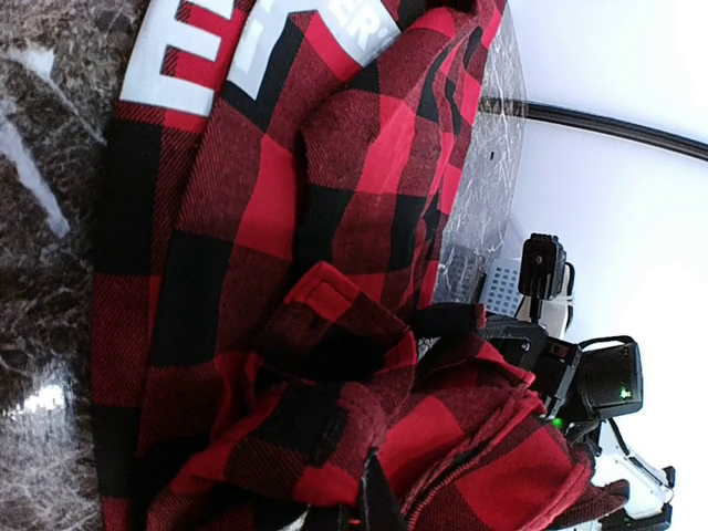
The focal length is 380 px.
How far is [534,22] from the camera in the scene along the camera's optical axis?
0.451 metres

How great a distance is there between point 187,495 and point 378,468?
0.054m

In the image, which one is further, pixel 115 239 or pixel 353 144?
pixel 353 144

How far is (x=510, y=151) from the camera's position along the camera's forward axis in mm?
558

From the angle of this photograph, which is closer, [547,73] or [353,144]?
[353,144]

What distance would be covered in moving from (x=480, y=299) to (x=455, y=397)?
1.526ft

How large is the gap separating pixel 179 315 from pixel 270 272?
3.7 cm

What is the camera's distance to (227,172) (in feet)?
0.330

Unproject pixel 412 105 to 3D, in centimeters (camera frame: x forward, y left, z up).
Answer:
(15.0, -2.9, 6.8)

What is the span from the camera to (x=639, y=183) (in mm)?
632

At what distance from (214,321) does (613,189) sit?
849mm

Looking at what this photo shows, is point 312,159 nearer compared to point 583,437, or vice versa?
point 312,159

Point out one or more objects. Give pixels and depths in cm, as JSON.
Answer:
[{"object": "flannel", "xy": [332, 221], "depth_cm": 13.9}]

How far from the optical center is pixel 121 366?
9.1 cm

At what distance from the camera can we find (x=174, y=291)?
9.7 cm

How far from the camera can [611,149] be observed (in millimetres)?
665

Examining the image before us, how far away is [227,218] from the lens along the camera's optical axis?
105 millimetres

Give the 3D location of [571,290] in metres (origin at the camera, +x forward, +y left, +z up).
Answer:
(0.289, -0.197, -0.020)
